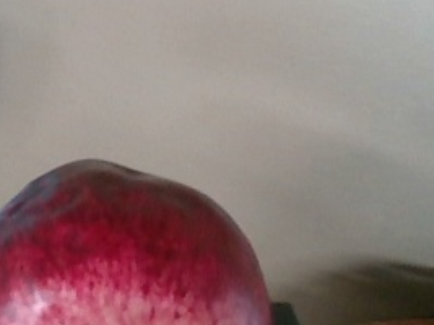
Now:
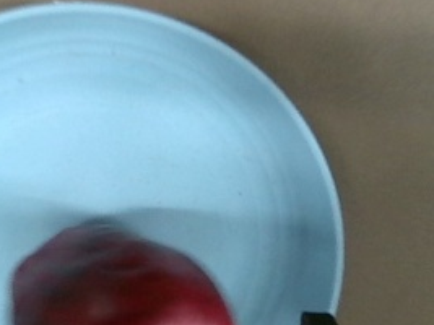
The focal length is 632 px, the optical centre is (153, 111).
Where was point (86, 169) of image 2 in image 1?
out of view
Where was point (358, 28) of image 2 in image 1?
out of view
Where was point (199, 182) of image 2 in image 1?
out of view
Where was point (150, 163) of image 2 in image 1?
out of view
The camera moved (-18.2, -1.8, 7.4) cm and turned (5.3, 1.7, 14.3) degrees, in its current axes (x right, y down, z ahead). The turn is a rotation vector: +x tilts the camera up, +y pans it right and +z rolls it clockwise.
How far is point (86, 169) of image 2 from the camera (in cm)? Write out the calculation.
Same point in image 1: out of view, so can't triangulate
Depth: about 25.5 cm
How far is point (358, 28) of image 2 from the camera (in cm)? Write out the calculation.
Same point in image 1: out of view, so can't triangulate
Depth: about 25.5 cm
